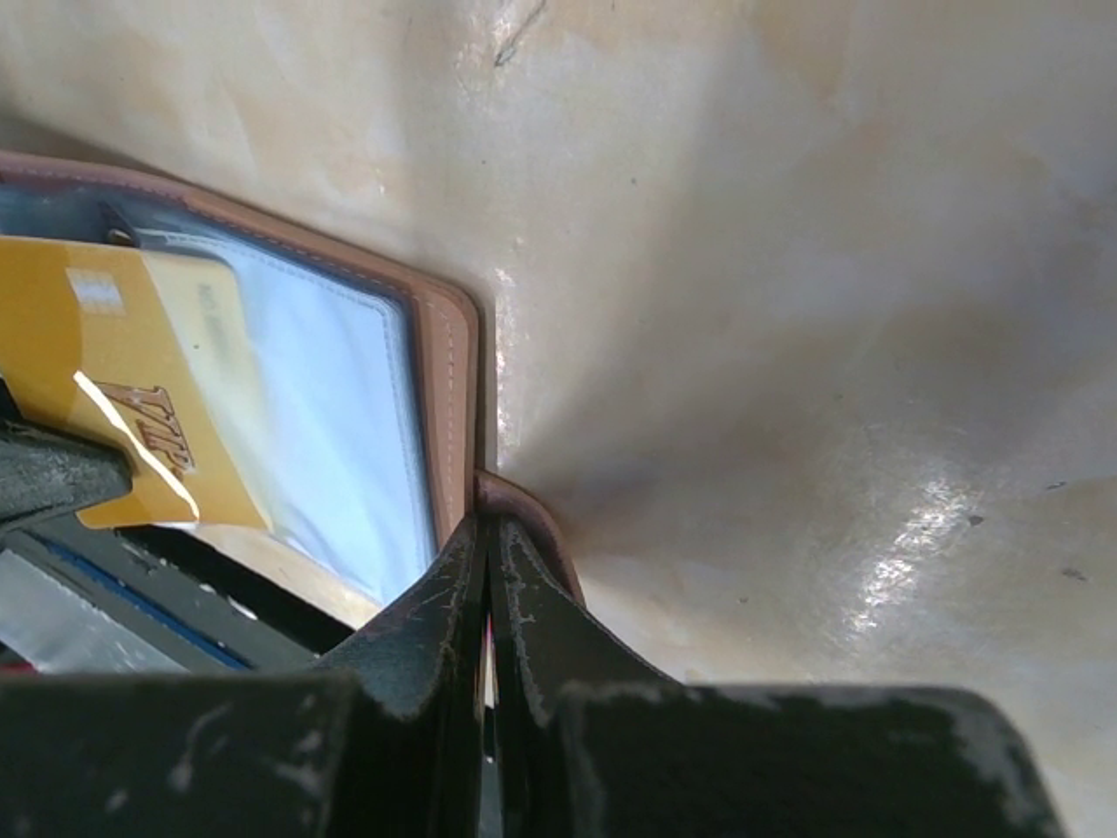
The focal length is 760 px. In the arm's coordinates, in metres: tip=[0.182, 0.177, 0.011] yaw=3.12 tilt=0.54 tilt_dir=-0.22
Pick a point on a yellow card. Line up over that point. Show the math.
Yellow card: pixel (110, 327)
Where the gripper would land: (495, 521)
Gap right in the picture ≈ -0.074 m
Gap up in the picture ≈ 0.031 m
Picture right, in the arm's axes = (cos(yaw), sin(yaw)) = (cos(3.12), sin(3.12)) = (-1.000, 0.022)
Picture up, in the arm's axes = (-sin(yaw), cos(yaw)) = (-0.022, -1.000)
Move = gap right × picture right + gap up × picture up = -0.074 × (-1.000, 0.022) + 0.031 × (-0.022, -1.000) = (0.073, -0.033) m
Goal = tip + move = (0.182, 0.177) + (0.073, -0.033) = (0.255, 0.144) m
Length of the move = √(0.073² + (-0.033)²) = 0.080 m
Already lined up (within 0.02 m)? 0.080 ≥ 0.02, so no
